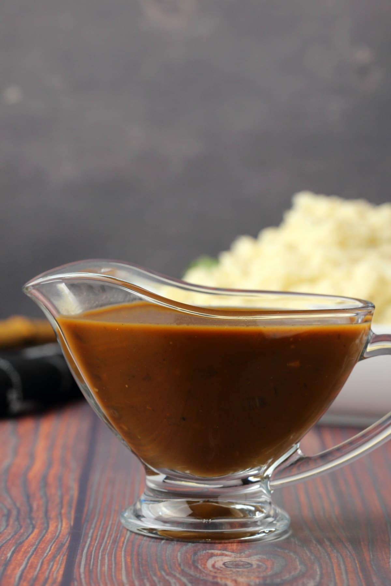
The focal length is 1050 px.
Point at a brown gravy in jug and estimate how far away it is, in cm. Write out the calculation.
Pixel: (210, 382)
Edges: (81, 372), (339, 389)
Apparent size = √((339 − 81)² + (389 − 372)²) = 259 px
Real size ≈ 10.4 cm
Distance = focal length × real size / apparent size = 1050 × 10.4 / 259 = 42.2 cm
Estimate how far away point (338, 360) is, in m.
0.434
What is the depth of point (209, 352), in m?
0.412
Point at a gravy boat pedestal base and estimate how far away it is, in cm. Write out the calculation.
Pixel: (206, 511)
Edges: (124, 510), (288, 515)
Apparent size = √((288 − 124)² + (515 − 510)²) = 164 px
Real size ≈ 6.6 cm
Distance = focal length × real size / apparent size = 1050 × 6.6 / 164 = 42.3 cm
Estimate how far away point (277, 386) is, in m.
0.422
